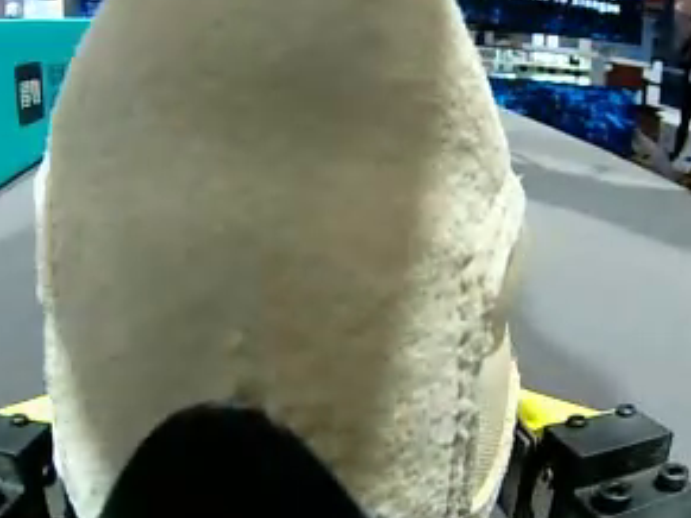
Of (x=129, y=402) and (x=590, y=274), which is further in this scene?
(x=590, y=274)

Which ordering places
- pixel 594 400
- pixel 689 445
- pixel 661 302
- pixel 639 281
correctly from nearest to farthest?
1. pixel 689 445
2. pixel 594 400
3. pixel 661 302
4. pixel 639 281

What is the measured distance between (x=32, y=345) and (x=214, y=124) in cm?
16.9

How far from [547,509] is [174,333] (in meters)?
0.07

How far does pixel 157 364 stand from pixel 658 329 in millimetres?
213

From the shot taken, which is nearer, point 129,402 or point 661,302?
point 129,402

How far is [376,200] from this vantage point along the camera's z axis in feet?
0.17

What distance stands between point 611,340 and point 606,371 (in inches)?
0.91

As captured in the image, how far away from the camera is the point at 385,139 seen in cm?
5.1

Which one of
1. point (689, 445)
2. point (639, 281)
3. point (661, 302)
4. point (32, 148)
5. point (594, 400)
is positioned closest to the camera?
point (689, 445)

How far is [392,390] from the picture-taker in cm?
5.2

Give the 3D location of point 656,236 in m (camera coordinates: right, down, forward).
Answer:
(0.207, -0.010, 0.288)

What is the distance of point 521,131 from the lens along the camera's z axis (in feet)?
1.92

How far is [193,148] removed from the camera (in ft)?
0.16

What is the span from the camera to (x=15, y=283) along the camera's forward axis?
0.21 m

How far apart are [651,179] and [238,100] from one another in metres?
0.48

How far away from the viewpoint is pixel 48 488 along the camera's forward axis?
0.213ft

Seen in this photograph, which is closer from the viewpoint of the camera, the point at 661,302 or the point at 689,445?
the point at 689,445

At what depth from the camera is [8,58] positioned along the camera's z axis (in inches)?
12.90

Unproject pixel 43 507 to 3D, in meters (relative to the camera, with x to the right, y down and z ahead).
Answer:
(-0.047, 0.041, 0.062)

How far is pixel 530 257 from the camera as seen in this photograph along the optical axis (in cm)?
26.0

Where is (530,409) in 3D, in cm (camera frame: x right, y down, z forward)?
(3.4, 2.8, 8.6)

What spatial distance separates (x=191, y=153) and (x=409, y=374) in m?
0.03
